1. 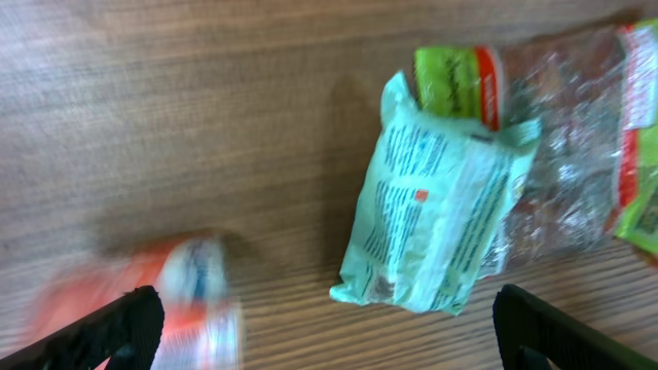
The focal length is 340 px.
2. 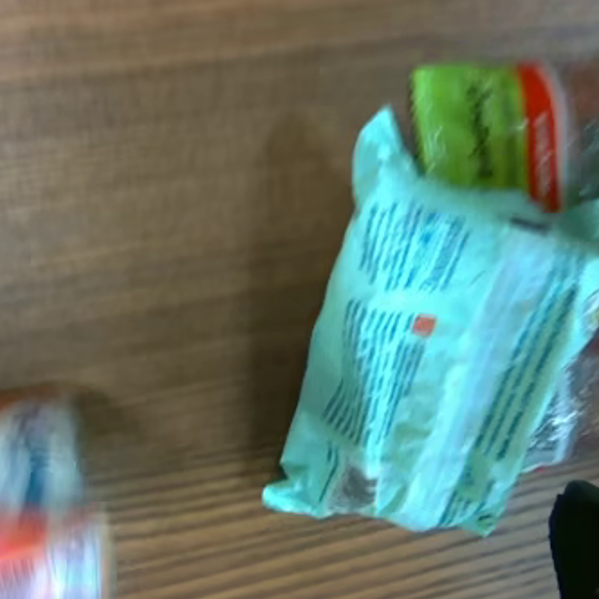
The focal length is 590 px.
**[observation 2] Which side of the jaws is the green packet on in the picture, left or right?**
right

